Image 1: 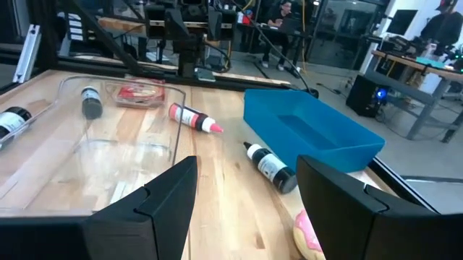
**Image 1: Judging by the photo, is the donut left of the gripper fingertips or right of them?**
right

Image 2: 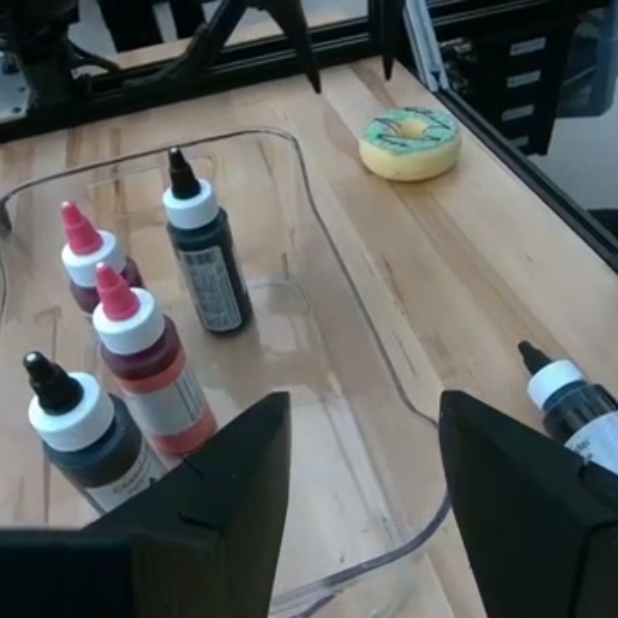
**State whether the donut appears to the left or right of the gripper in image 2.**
right

